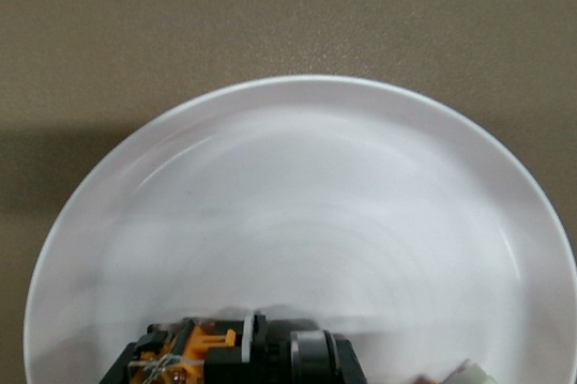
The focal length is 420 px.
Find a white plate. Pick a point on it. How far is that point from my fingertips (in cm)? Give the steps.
Where the fingertips would meet: at (238, 356), depth ≈ 16.4 cm
White plate: at (343, 203), depth ≈ 14.2 cm
Forward = object depth - fingertip depth = 14.2 - 16.4 = -2.2 cm
Right of the fingertips ≈ 3.7 cm
Down from the fingertips ≈ -6.1 cm
Distance = √(forward² + right² + down²) = √((-2.2)² + 3.7² + (-6.1)²) = 7.5 cm
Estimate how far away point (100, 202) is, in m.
0.133
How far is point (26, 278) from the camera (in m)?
0.147
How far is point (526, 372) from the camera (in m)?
0.149
